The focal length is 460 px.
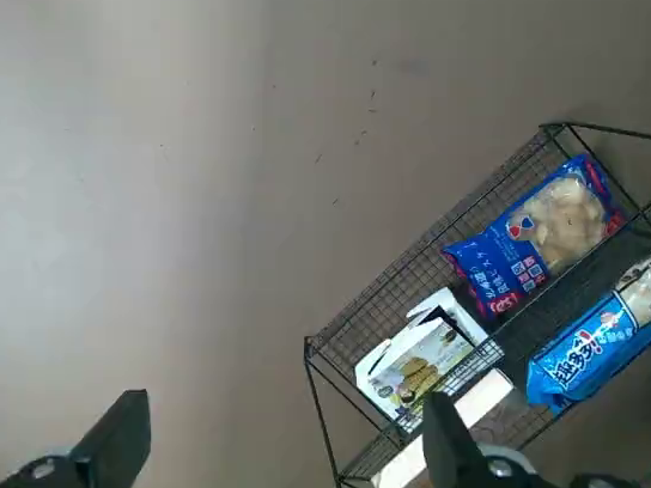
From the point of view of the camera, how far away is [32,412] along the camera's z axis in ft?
2.032

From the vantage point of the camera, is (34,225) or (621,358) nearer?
(621,358)

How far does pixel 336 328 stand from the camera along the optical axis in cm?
59.7

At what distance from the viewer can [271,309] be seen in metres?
0.595

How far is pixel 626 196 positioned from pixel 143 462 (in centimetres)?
60.7

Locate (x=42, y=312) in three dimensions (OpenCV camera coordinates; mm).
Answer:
(-369, 90, 594)

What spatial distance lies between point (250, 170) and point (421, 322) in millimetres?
275

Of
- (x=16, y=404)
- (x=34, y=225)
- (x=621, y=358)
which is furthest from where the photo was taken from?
(x=16, y=404)

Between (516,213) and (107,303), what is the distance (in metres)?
0.515

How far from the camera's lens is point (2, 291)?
0.588m

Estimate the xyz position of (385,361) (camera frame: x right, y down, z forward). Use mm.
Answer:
(71, 138, 549)

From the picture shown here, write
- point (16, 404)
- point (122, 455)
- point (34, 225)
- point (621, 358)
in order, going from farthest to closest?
1. point (16, 404)
2. point (34, 225)
3. point (621, 358)
4. point (122, 455)

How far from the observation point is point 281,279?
1.927 ft

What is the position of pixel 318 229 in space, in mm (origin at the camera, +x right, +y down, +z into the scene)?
(-8, -19, 576)

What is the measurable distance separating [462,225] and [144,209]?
0.395 meters

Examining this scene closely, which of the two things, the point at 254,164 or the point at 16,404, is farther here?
the point at 16,404

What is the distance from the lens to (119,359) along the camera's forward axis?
607mm

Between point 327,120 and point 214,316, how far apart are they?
285 millimetres

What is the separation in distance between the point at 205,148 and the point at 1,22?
278mm

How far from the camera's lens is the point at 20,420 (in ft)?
2.040

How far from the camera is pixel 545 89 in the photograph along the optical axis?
54.6 cm

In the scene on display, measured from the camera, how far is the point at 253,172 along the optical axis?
1.847 ft

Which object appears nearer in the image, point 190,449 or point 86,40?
point 86,40
